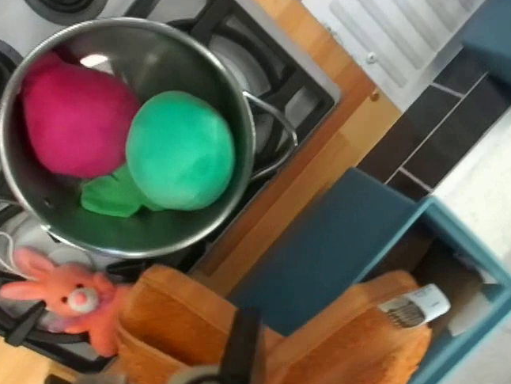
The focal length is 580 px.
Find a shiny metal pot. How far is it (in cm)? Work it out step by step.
Location: (140, 50)
Opposite edges: (47, 230), (209, 50)
Apparent size = sqrt((209 - 47)^2 + (230 - 50)^2) = 242 px
Actual size: about 12.9 cm
Depth = focal length * actual size / apparent size = 580 * 12.9 / 242 = 30.9 cm
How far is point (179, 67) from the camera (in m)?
0.307
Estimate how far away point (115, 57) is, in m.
0.312
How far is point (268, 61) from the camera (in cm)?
36.0
